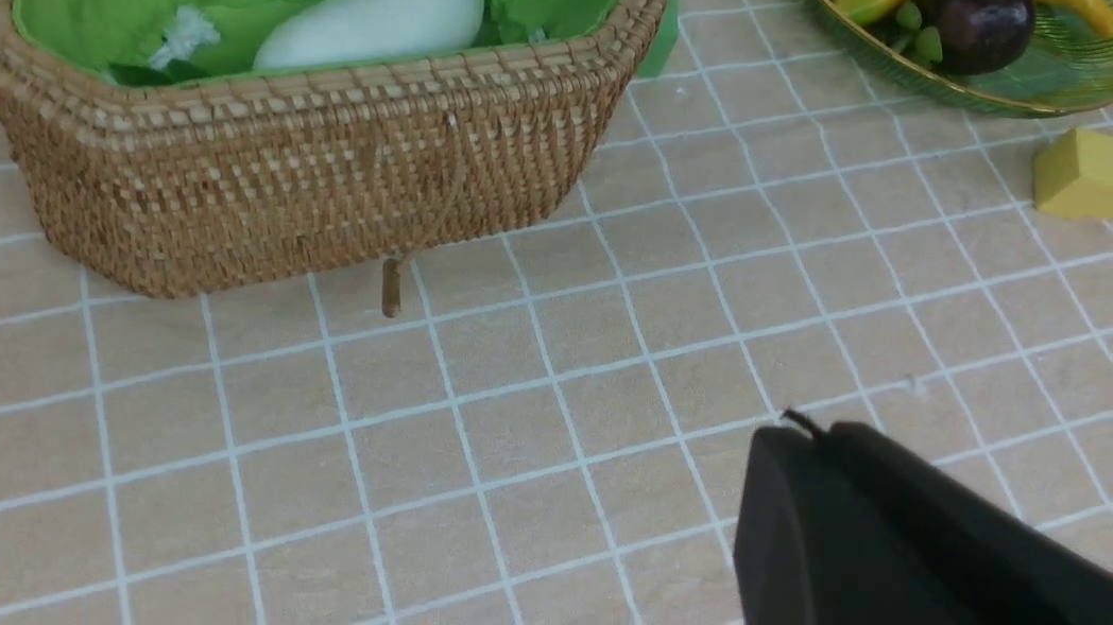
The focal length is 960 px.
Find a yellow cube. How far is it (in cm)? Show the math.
Location: (1073, 167)
Opposite edges: (1073, 128), (1073, 218)
Span in pixels = 218 - 128 = 90 px
Actual span ≈ 4.9 cm
Depth = focal length * actual span / span in pixels = 960 * 4.9 / 90 = 52.3 cm
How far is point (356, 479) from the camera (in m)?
0.404
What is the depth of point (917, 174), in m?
0.539
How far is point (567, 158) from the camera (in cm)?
41.5
